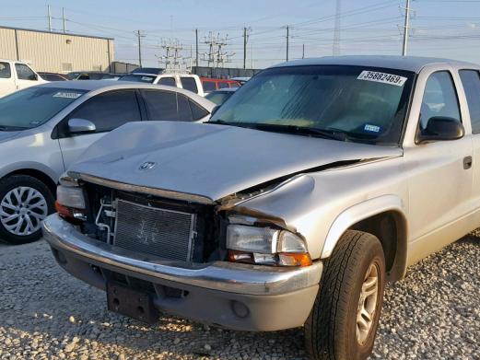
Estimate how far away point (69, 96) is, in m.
6.461
